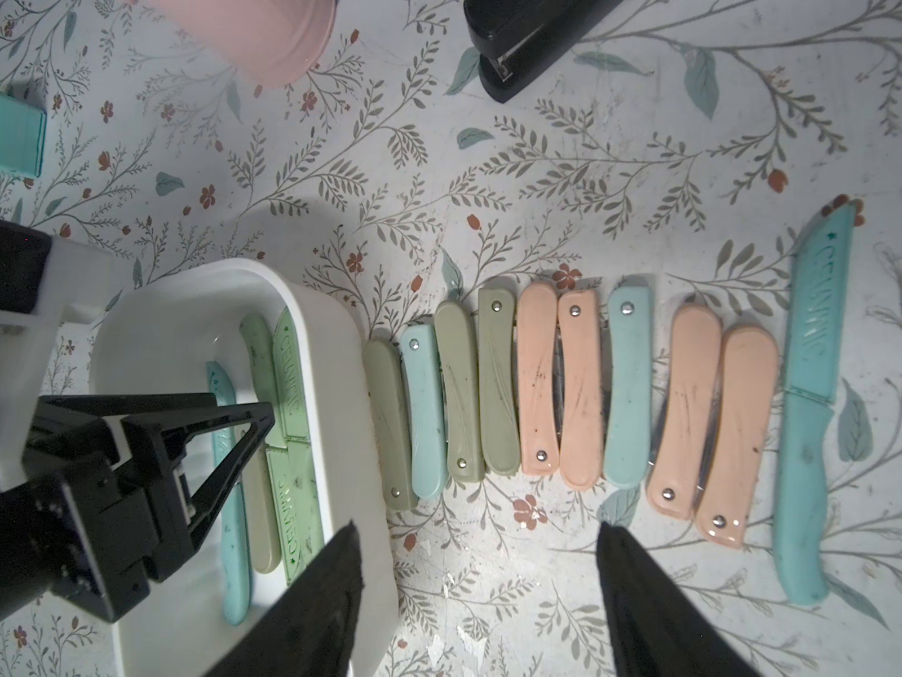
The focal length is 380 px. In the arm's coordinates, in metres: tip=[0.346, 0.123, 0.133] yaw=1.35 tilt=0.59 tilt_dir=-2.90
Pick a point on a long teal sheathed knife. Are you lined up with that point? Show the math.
Long teal sheathed knife: pixel (810, 381)
Spot straight below the gripper: (549, 446)
Gap right in the picture ~ 0.119 m
Gap up in the picture ~ 0.035 m
Picture right, in the arm's axes = (cos(yaw), sin(yaw)) = (cos(1.35), sin(1.35)) = (0.219, 0.976)
Picture up, in the arm's axes = (-sin(yaw), cos(yaw)) = (-0.976, 0.219)
Move = gap right * picture right + gap up * picture up = 0.119 * (0.219, 0.976) + 0.035 * (-0.976, 0.219) = (-0.008, 0.124) m
Target = tip + move = (0.346, 0.123) + (-0.008, 0.124) = (0.338, 0.247) m
Length of the move = sqrt((-0.008)**2 + 0.124**2) = 0.124 m
Lined up (within 0.02 m)? 0.124 >= 0.02, so no
